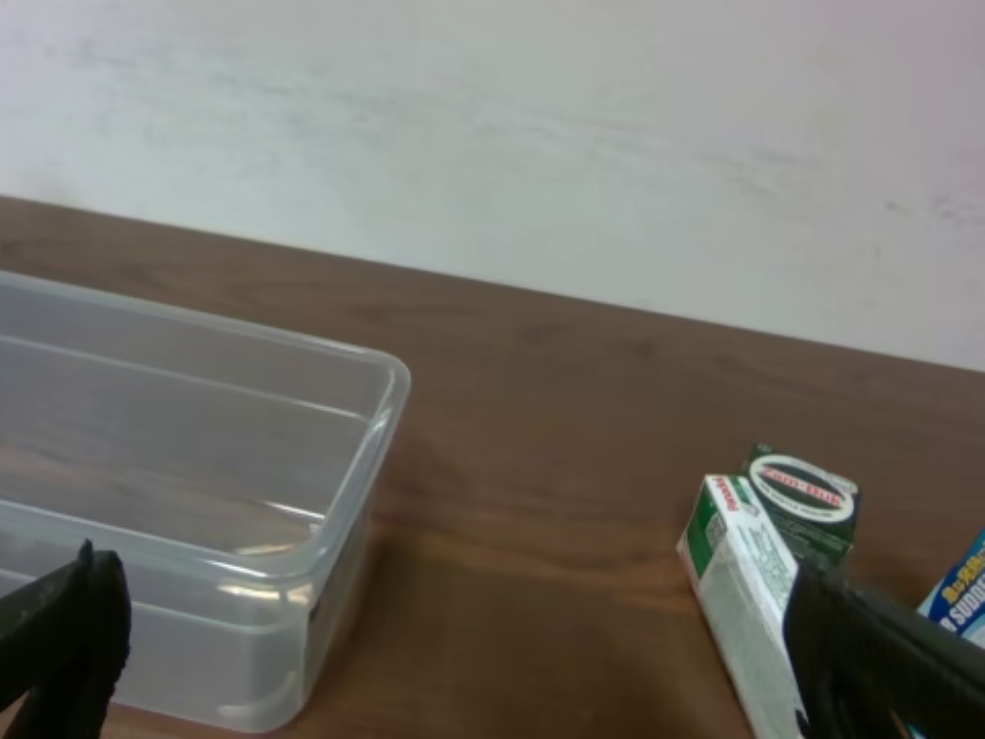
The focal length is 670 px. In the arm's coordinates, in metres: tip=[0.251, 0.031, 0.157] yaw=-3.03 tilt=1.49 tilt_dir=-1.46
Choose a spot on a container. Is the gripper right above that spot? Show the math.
Container: pixel (113, 473)
Spot straight below the gripper: below the picture
Offset right in the picture ≈ -0.164 m
Offset up in the picture ≈ 0.203 m
Picture right, in the arm's axes = (cos(yaw), sin(yaw)) = (cos(-3.03), sin(-3.03)) = (-0.994, -0.111)
Picture up, in the arm's axes = (-sin(yaw), cos(yaw)) = (0.111, -0.994)
Move = offset right × picture right + offset up × picture up = -0.164 × (-0.994, -0.111) + 0.203 × (0.111, -0.994) = (0.186, -0.184) m
Target = tip + move = (0.251, 0.031) + (0.186, -0.184) = (0.437, -0.153) m
Length of the move = √(0.186² + (-0.184)²) = 0.262 m
Lined up (within 0.02 m)? 0.262 ≥ 0.02, so no
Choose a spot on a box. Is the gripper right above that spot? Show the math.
Box: pixel (747, 586)
Spot straight below the gripper: below the picture
Offset right in the picture ≈ 0.132 m
Offset up in the picture ≈ 0.132 m
Picture right, in the arm's axes = (cos(yaw), sin(yaw)) = (cos(-3.03), sin(-3.03)) = (-0.994, -0.111)
Picture up, in the arm's axes = (-sin(yaw), cos(yaw)) = (0.111, -0.994)
Move = offset right × picture right + offset up × picture up = 0.132 × (-0.994, -0.111) + 0.132 × (0.111, -0.994) = (-0.117, -0.146) m
Target = tip + move = (0.251, 0.031) + (-0.117, -0.146) = (0.134, -0.115) m
Length of the move = √((-0.117)² + (-0.146)²) = 0.187 m
Lined up (within 0.02 m)? 0.187 ≥ 0.02, so no
